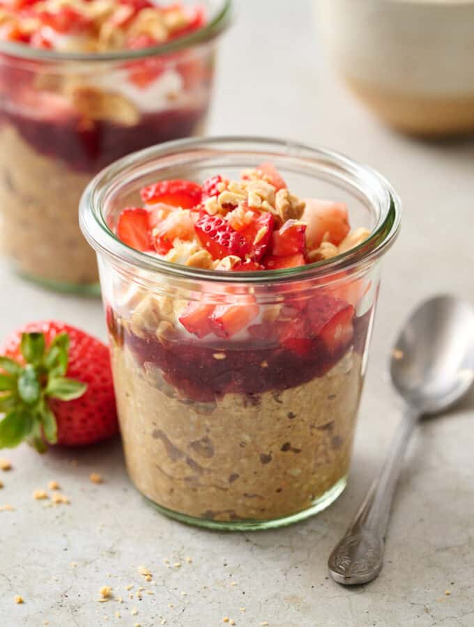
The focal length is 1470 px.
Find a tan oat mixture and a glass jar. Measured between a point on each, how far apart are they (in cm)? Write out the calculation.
Tan oat mixture: pixel (238, 443), depth: about 42.7 cm
Glass jar: pixel (255, 377), depth: about 41.4 cm
Difference in the image plane: about 2.0 cm
Depth difference = 42.7 - 41.4 = 1.3 cm
Distance = sqrt(difference in the image plane^2 + depth difference^2) = sqrt(2.0^2 + 1.3^2) = 2.4 cm
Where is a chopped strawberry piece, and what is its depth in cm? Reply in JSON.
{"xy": [173, 194], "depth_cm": 44.9}
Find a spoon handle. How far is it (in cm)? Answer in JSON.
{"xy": [372, 517], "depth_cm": 44.7}
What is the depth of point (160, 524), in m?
0.451
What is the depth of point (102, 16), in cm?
55.0
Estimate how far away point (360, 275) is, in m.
0.421
